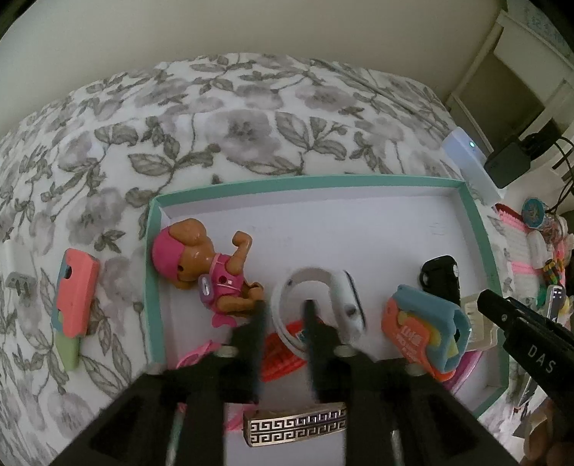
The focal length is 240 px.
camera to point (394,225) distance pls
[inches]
7.6 inches
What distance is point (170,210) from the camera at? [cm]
15.9 centimetres
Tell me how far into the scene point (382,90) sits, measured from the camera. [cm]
28.1 centimetres
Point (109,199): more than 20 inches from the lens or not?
no
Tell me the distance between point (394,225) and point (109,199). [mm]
261 millimetres
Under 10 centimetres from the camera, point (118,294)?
no
